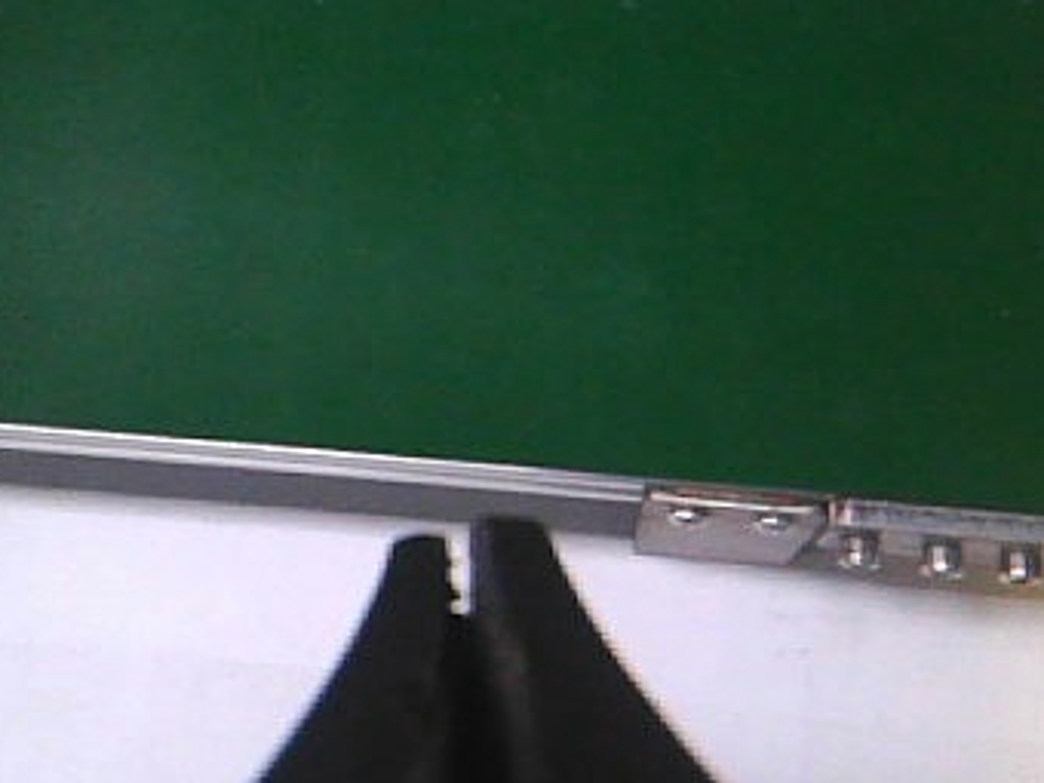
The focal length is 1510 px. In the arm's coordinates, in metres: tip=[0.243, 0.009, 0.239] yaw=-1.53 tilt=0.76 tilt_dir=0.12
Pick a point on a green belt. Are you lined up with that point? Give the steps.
Green belt: at (351, 121)
Going straight down, the gripper lands at: (567, 772)
Offset right in the image ≈ -0.038 m
Offset up in the image ≈ 0.125 m
Image right, in the arm's axes = (cos(yaw), sin(yaw)) = (cos(-1.53), sin(-1.53)) = (0.041, -0.999)
Image up, in the arm's axes = (-sin(yaw), cos(yaw)) = (0.999, 0.041)
Move = offset right × image right + offset up × image up = -0.038 × (0.041, -0.999) + 0.125 × (0.999, 0.041) = (0.123, 0.043) m
Target = tip + move = (0.243, 0.009) + (0.123, 0.043) = (0.366, 0.052) m
Distance to move = √(0.123² + 0.043²) = 0.130 m
Lined up (within 0.02 m)? 0.130 ≥ 0.02, so no
